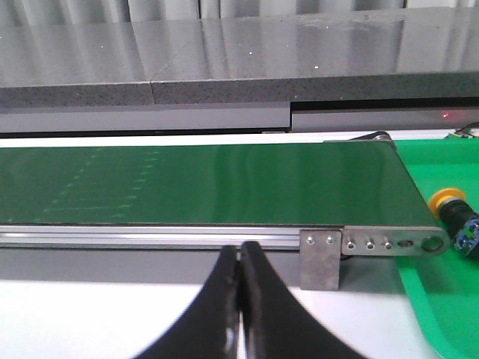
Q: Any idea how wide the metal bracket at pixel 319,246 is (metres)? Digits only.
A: 0.033
